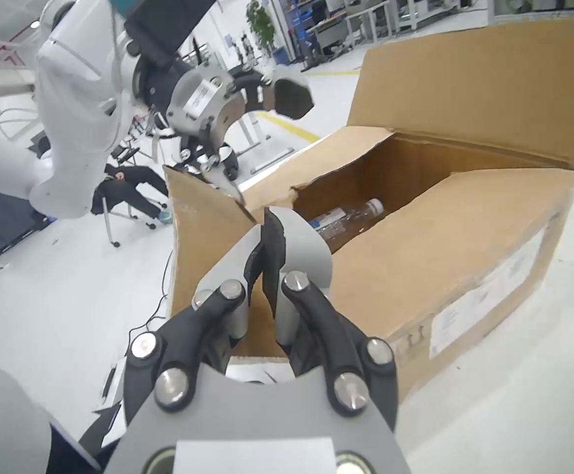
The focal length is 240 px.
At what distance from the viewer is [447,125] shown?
27.4cm

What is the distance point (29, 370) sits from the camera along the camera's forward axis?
4.905 ft

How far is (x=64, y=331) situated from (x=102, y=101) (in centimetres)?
225.0

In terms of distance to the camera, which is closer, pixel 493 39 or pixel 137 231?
pixel 493 39

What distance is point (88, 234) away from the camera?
287.9cm

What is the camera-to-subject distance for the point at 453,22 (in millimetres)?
3340

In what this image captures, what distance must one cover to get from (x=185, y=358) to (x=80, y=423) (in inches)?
68.18

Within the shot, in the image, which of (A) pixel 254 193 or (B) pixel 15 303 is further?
(B) pixel 15 303

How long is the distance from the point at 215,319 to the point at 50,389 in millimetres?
2146

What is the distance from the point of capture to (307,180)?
0.317m

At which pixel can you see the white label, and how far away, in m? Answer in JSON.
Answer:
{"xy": [484, 290], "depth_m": 0.185}

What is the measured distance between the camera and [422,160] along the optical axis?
0.326 metres

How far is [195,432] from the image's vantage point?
5.2 centimetres

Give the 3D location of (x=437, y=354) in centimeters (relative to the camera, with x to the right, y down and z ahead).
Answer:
(13.2, 10.4, 21.6)

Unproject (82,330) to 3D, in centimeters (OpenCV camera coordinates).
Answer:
(-148.3, 68.4, 157.8)

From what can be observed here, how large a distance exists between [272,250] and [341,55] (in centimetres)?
589.4

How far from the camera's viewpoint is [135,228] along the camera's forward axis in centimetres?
239.7

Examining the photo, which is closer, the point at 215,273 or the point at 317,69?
the point at 215,273
